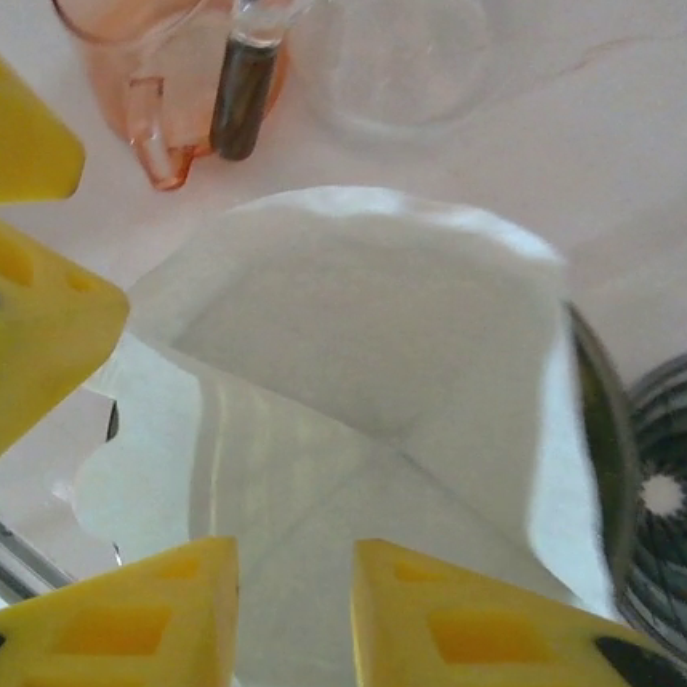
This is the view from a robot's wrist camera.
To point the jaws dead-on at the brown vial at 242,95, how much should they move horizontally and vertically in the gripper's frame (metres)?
0.02m left, then 0.05m up.

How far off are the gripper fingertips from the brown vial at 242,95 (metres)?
0.21m.

